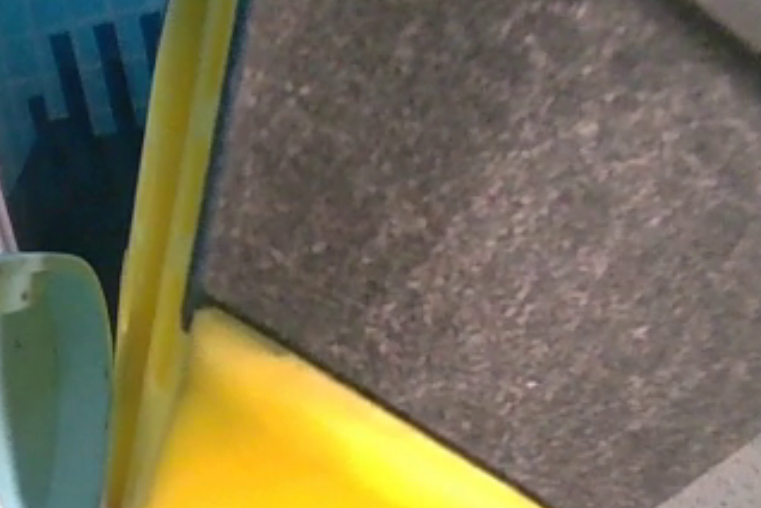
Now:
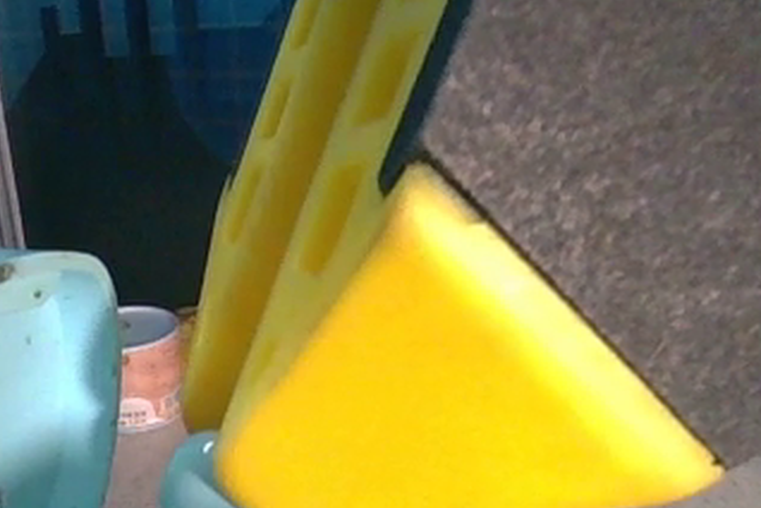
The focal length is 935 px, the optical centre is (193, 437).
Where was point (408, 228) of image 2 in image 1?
moved
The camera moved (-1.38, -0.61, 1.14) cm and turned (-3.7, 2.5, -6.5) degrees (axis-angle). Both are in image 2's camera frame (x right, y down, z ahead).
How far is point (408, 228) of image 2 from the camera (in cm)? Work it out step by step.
Match in image 1: it moved, so can't triangulate
Depth by eye: about 6.2 cm
